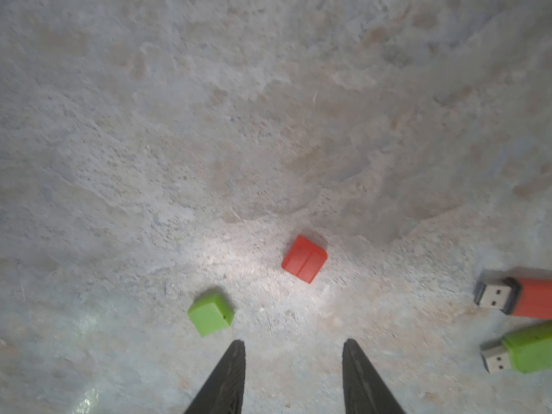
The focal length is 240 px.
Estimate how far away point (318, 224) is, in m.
0.117
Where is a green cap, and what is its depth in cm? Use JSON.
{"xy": [210, 315], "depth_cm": 12.7}
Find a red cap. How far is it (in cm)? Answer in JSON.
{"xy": [304, 258], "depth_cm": 11.4}
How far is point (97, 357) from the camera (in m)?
0.153
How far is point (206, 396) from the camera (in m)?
0.063
